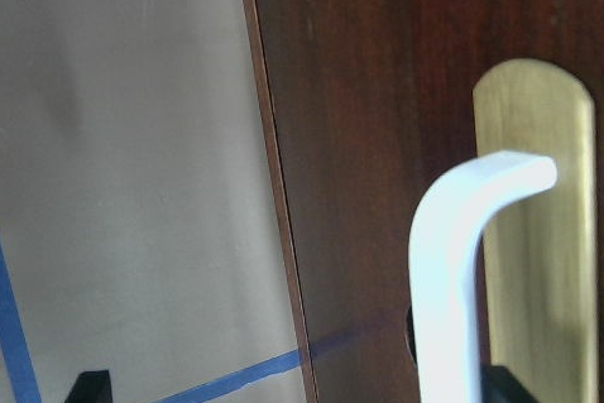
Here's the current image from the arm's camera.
**Question:** From where the fingers are now, what move reaches the white handle located at <453, 294>? Give all three directions. (in inches) Number only. Use signs: + is left and down and forward.
**Answer:** -1.3, -1.4, -1.3

